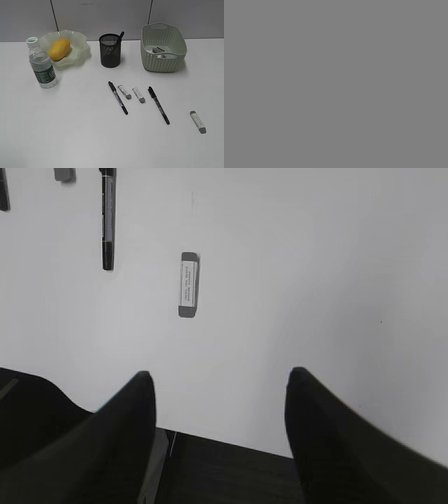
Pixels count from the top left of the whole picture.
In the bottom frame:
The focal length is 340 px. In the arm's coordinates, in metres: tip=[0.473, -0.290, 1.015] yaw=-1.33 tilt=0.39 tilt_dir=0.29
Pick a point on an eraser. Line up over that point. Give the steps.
Eraser: at (187, 284)
Spot straight below the gripper: (222, 340)
Offset right in the picture ≈ -0.034 m
Offset up in the picture ≈ 0.057 m
Picture right, in the arm's axes = (cos(yaw), sin(yaw)) = (cos(-1.33), sin(-1.33)) = (0.238, -0.971)
Picture up, in the arm's axes = (-sin(yaw), cos(yaw)) = (0.971, 0.238)
Move = offset right · picture right + offset up · picture up = -0.034 · (0.238, -0.971) + 0.057 · (0.971, 0.238) = (0.047, 0.047) m
Target = tip + move = (0.473, -0.290) + (0.047, 0.047) = (0.520, -0.243) m
Distance to move = √(0.047² + 0.047²) = 0.066 m
Lined up before the move (within 0.02 m)? 0.066 ≥ 0.02, so no
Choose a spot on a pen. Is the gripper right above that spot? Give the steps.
Pen: at (108, 217)
Spot straight below the gripper: (222, 340)
Offset right in the picture ≈ -0.111 m
Offset up in the picture ≈ 0.122 m
Picture right, in the arm's axes = (cos(yaw), sin(yaw)) = (cos(-1.33), sin(-1.33)) = (0.238, -0.971)
Picture up, in the arm's axes = (-sin(yaw), cos(yaw)) = (0.971, 0.238)
Move = offset right · picture right + offset up · picture up = -0.111 · (0.238, -0.971) + 0.122 · (0.971, 0.238) = (0.092, 0.137) m
Target = tip + move = (0.473, -0.290) + (0.092, 0.137) = (0.565, -0.153) m
Distance to move = √(0.092² + 0.137²) = 0.165 m
Lined up (within 0.02 m)? 0.165 ≥ 0.02, so no
